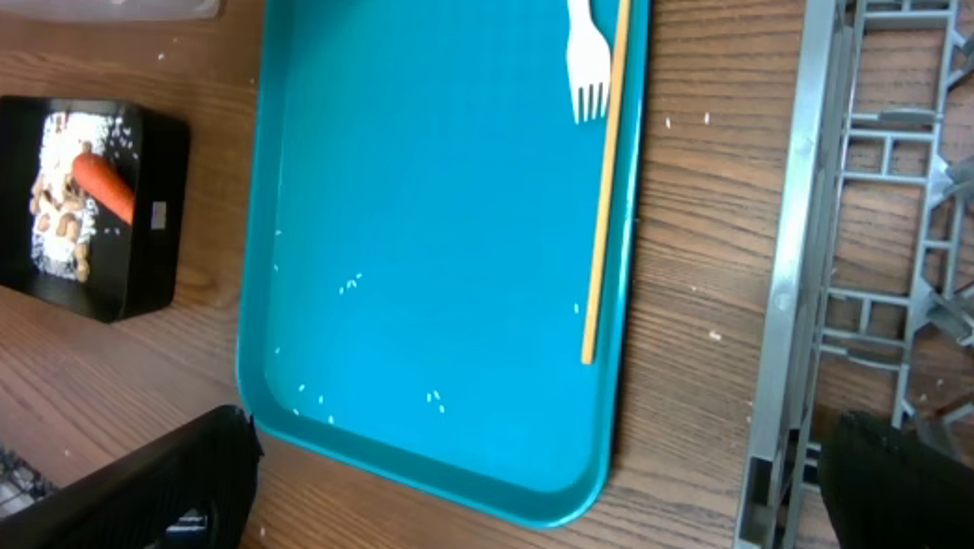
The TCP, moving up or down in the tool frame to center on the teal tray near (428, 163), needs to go 6.0 centimeters down.
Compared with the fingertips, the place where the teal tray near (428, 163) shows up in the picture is higher.
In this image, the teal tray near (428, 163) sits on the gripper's left.
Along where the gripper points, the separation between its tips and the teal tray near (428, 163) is 30.3 centimeters.
